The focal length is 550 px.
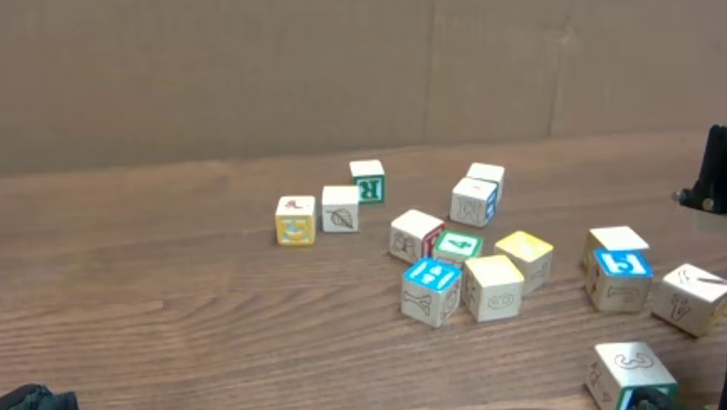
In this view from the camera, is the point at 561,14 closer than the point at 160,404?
No

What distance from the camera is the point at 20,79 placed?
0.575 meters

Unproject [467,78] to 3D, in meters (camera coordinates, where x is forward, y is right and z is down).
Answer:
(0.617, 0.114, -0.140)

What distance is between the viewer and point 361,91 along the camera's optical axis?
0.612 metres

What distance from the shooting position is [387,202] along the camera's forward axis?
51.9 cm

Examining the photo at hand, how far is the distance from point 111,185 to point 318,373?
1.167 feet

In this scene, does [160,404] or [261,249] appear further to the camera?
[261,249]

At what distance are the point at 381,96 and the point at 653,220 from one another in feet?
0.975

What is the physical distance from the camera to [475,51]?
605mm

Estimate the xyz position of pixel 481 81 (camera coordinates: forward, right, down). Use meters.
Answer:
(0.621, 0.129, -0.137)

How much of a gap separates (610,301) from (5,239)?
494mm

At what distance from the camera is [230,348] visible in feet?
1.128

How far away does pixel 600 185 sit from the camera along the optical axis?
548mm

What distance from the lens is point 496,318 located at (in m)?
0.370

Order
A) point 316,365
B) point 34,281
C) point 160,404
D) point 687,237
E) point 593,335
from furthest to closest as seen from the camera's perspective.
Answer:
1. point 687,237
2. point 34,281
3. point 593,335
4. point 316,365
5. point 160,404

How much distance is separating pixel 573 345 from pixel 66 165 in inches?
22.57

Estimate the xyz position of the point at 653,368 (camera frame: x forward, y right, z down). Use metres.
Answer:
(0.291, 0.151, 0.086)

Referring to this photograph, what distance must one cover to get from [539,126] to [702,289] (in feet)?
1.101

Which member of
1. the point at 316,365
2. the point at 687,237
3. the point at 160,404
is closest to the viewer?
the point at 160,404

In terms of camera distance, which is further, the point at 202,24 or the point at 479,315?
the point at 202,24

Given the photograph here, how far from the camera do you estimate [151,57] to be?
575 mm

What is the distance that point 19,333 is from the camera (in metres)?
0.355

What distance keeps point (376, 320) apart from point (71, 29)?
0.450m
